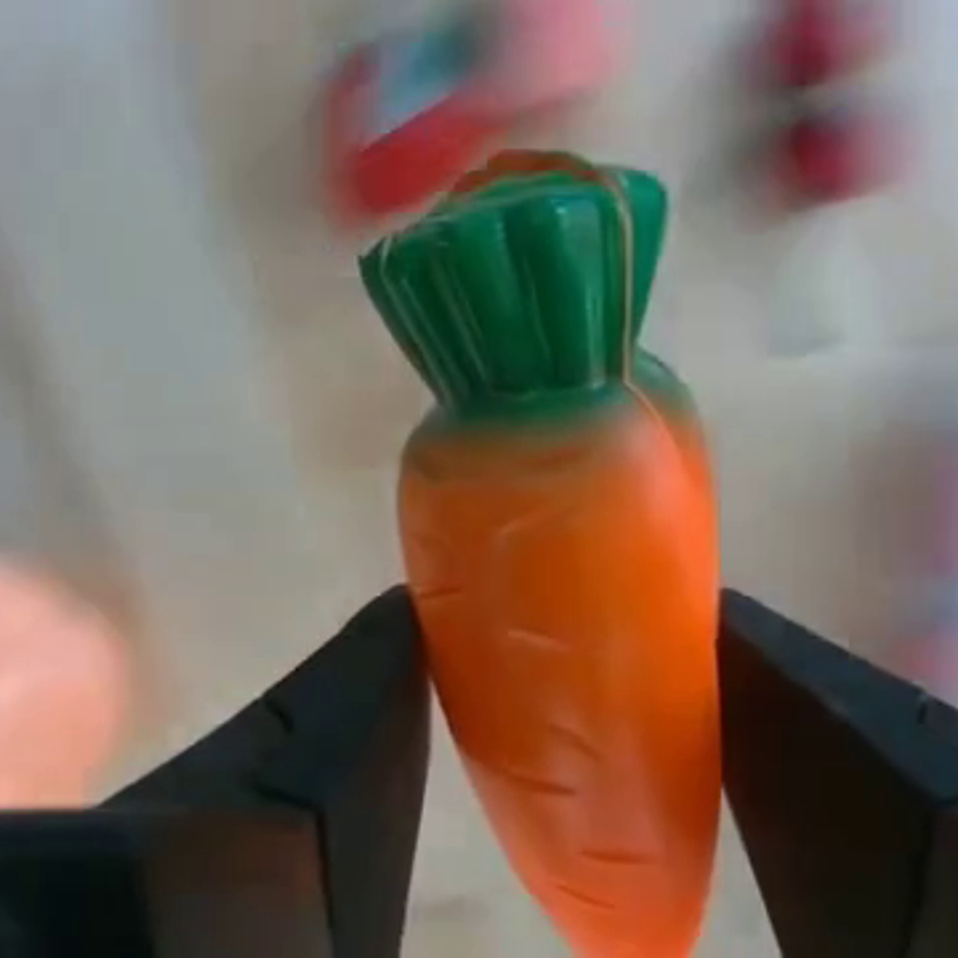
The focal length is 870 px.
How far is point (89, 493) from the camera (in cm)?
19.6
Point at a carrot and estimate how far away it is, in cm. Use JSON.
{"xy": [557, 501], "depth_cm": 8.9}
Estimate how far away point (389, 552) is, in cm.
20.7
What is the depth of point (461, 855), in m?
0.21
